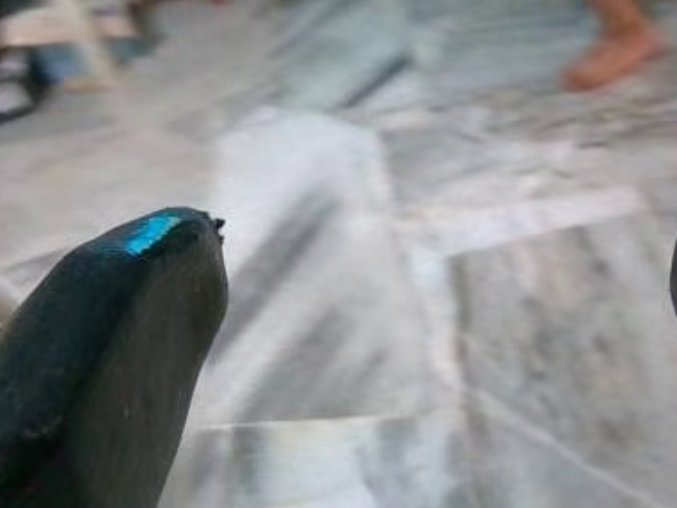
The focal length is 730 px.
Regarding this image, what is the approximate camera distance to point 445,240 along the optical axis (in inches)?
43.77

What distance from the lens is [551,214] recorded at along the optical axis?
1.093 m

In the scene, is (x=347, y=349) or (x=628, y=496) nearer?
(x=628, y=496)

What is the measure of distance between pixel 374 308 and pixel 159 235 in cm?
98.1

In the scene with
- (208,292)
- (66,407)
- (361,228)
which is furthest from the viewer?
(361,228)

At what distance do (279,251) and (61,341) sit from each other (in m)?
1.118

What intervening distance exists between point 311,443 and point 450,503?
194 millimetres

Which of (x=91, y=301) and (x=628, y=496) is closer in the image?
(x=91, y=301)

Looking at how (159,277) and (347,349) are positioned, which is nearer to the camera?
(159,277)

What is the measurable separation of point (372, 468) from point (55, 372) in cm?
87.8

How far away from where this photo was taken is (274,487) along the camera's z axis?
3.025ft

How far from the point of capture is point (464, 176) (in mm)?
1194

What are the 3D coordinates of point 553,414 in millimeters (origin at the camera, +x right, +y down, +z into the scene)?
(265, 197, 887)

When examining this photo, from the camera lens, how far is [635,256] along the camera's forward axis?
3.295ft

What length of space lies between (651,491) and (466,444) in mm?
216

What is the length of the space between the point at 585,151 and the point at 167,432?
1.173 meters

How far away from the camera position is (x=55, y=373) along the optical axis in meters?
0.065

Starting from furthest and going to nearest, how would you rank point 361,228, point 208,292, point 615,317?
point 361,228 > point 615,317 > point 208,292

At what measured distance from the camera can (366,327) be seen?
1040 millimetres

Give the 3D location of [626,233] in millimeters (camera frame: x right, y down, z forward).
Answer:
(423, -30, 1034)

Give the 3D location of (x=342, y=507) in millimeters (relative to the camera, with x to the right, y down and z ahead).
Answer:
(6, 297, 883)

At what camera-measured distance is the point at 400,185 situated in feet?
3.995

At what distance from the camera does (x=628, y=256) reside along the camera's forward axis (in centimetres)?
100.7
